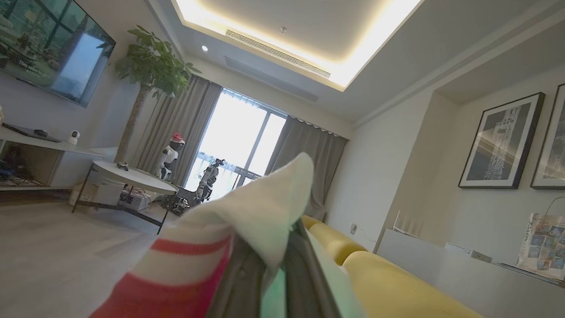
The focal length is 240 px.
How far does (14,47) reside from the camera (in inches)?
60.28

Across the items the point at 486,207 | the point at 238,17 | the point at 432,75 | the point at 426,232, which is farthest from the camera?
the point at 238,17

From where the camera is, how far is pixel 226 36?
3131mm

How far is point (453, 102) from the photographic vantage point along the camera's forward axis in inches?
85.70

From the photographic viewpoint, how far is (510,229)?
130.2 cm

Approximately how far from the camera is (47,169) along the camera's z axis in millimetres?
1801

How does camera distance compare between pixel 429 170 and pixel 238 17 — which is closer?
pixel 429 170

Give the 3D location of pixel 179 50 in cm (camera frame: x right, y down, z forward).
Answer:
(-160.0, -168.3, 370.9)

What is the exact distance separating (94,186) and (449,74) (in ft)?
10.588

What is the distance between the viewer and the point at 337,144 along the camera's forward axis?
13.229ft

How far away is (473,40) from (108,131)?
369.5 centimetres

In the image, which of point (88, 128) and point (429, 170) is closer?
point (429, 170)

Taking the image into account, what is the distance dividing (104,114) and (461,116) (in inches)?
139.23

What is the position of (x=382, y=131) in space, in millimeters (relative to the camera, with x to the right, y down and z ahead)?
(1162, -323, 2886)

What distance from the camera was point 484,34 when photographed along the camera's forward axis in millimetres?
1880

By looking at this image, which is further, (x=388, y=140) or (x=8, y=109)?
(x=388, y=140)

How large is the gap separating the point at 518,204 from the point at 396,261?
74.8 centimetres

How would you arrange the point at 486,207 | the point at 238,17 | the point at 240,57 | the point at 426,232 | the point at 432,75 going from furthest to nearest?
1. the point at 240,57
2. the point at 238,17
3. the point at 432,75
4. the point at 426,232
5. the point at 486,207

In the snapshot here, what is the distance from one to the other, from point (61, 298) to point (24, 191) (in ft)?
5.353

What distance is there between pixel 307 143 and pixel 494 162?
2627 millimetres

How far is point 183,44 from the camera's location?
3696 mm

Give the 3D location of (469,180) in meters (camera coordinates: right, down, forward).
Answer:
(1.261, 0.146, 1.675)

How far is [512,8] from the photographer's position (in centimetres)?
162.8
